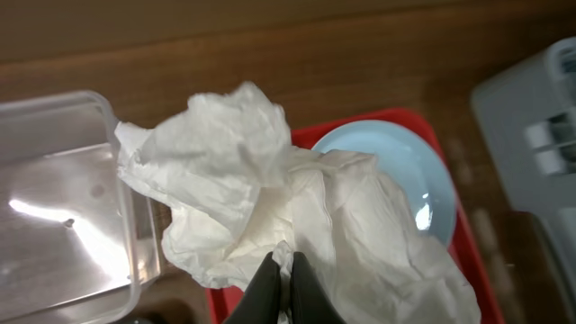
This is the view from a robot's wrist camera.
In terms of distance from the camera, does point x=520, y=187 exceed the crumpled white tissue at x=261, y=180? Yes
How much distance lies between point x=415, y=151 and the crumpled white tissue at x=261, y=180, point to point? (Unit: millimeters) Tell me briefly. Just about 277 millimeters.
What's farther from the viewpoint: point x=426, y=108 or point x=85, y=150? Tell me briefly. Point x=426, y=108 is farther.
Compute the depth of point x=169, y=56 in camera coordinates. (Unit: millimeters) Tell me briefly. I'd say 354 millimeters.
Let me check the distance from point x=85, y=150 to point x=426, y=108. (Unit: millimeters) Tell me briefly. It comes to 410 millimeters.
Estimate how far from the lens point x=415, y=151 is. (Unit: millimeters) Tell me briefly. About 348 millimeters.
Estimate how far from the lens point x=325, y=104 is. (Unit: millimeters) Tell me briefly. Approximately 361 millimeters.
